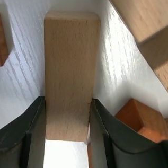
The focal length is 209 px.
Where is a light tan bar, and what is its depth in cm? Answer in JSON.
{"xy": [71, 65], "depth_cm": 11.5}
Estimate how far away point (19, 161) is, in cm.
6.7
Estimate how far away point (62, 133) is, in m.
0.140
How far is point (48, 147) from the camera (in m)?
0.176
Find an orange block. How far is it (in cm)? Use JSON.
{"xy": [136, 115], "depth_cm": 13.7}
